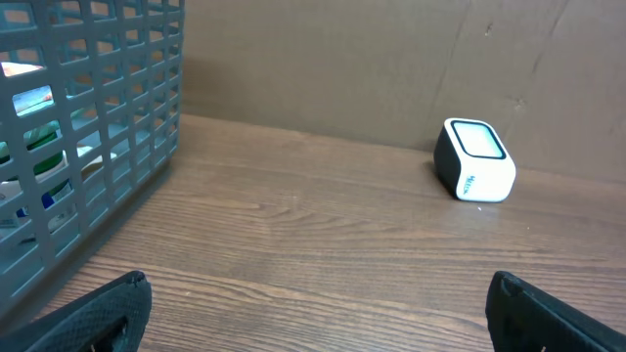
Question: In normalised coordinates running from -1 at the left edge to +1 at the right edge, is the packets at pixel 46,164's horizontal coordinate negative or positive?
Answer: negative

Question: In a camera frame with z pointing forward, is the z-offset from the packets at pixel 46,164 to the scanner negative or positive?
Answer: positive

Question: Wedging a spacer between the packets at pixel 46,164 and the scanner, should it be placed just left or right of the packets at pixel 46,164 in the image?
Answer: right

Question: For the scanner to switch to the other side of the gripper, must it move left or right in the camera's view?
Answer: left

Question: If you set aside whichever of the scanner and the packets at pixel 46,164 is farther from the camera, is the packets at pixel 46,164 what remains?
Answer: yes

